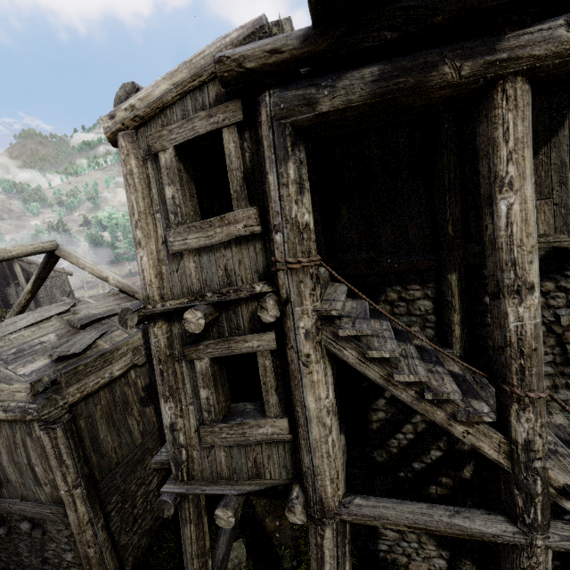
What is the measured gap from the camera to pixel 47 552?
6762 millimetres

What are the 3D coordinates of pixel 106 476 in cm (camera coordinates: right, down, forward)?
(-440, 473, 702)

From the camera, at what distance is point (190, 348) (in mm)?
3998

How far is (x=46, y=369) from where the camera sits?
654 cm

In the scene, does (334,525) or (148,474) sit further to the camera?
(148,474)

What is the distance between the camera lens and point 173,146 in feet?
11.9

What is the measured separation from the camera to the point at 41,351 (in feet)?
22.7

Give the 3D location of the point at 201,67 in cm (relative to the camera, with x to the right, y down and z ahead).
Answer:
(-97, -255, 333)

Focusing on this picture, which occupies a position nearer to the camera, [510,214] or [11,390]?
[510,214]

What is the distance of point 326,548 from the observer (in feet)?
12.5

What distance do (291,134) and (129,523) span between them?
989 centimetres

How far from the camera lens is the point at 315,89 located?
9.60ft

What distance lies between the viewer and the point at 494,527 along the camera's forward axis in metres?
3.27

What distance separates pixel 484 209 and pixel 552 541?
3690 millimetres

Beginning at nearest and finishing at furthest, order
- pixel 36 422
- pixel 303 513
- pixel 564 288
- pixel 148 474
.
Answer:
pixel 303 513 → pixel 564 288 → pixel 36 422 → pixel 148 474

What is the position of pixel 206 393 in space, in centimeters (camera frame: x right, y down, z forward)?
(-113, 155, 409)

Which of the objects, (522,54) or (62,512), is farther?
(62,512)

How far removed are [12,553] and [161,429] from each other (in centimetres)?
415

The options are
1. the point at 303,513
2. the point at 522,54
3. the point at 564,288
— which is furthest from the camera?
the point at 564,288

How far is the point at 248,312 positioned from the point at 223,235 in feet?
3.49

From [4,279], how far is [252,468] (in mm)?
33066

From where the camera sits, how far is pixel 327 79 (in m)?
2.91

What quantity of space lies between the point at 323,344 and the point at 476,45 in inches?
129
